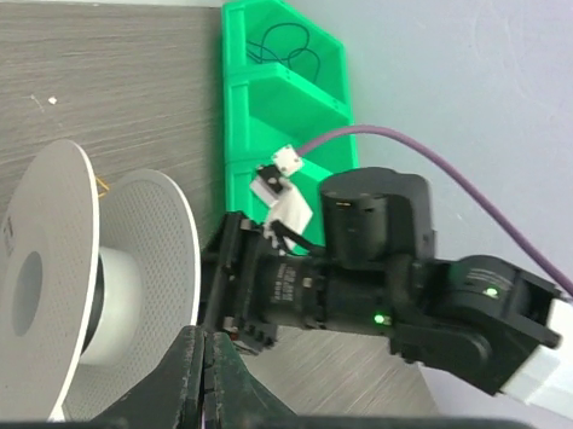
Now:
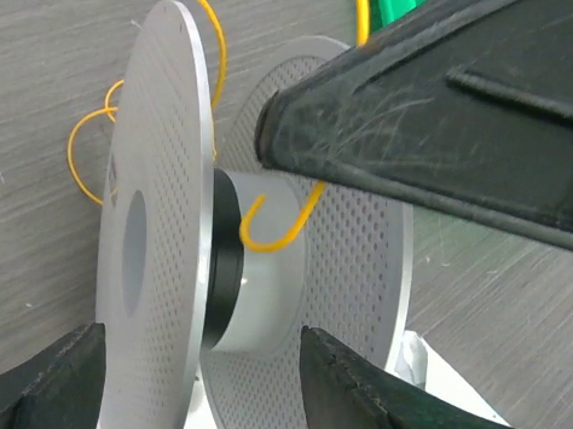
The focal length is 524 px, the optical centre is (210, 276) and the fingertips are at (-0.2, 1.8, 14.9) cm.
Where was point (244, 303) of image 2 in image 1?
[100, 333]
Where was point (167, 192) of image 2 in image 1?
[65, 263]
